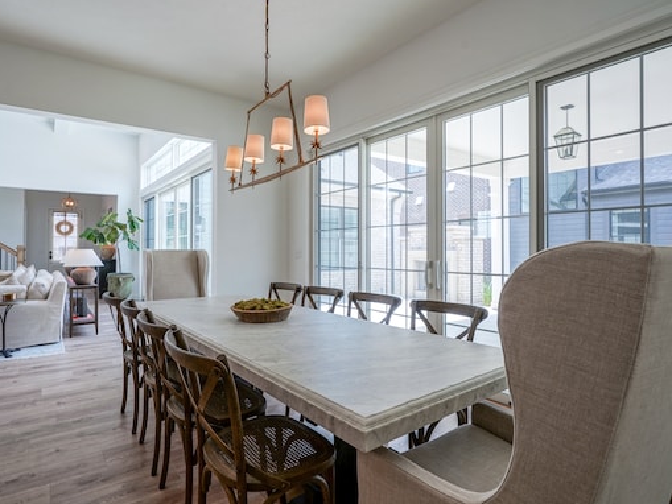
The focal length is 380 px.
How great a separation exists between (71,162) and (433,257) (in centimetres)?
821

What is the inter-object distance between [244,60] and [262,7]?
2.83 ft

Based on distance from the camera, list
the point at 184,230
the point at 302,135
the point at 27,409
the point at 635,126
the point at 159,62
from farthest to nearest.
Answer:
the point at 184,230
the point at 302,135
the point at 159,62
the point at 27,409
the point at 635,126

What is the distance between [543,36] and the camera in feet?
8.06

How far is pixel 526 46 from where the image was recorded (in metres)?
2.54

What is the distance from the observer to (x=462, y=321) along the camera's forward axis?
10.1 ft

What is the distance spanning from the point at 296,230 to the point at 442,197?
2.08 m

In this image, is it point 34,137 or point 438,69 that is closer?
point 438,69

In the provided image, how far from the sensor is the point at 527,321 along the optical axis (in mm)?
709

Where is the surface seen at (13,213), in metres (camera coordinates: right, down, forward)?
(-8.24, -1.00, 9.24)

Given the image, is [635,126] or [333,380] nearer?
[333,380]

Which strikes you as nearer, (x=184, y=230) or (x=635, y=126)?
(x=635, y=126)

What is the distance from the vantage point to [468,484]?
3.70 feet

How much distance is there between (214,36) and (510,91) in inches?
95.2

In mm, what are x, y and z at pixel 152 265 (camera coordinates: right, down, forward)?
(-1781, 133, 3588)

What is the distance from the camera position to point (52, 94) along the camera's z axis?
3.38 meters

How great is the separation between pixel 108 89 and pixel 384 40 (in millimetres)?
2730

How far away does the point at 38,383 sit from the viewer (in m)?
3.20

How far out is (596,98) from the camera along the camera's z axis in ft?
7.81

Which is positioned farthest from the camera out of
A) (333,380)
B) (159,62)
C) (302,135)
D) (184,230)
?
(184,230)

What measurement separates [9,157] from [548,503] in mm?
9705

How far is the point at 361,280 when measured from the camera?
394 cm

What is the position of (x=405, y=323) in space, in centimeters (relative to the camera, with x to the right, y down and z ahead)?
(62, 65, 351)
